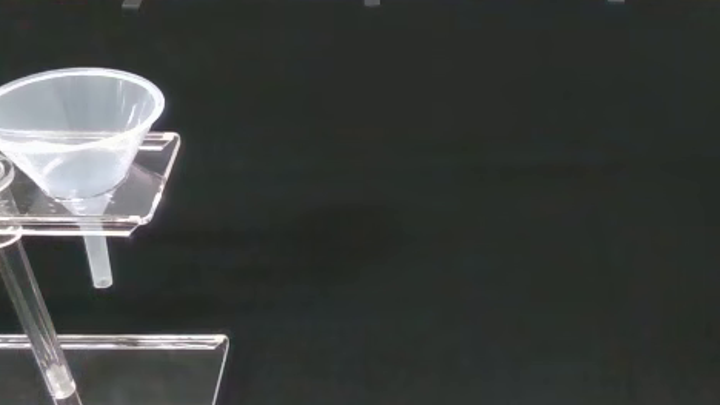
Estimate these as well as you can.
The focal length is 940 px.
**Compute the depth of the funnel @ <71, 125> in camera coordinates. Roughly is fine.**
About 50 cm.

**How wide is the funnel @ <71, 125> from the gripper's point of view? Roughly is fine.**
About 8 cm.

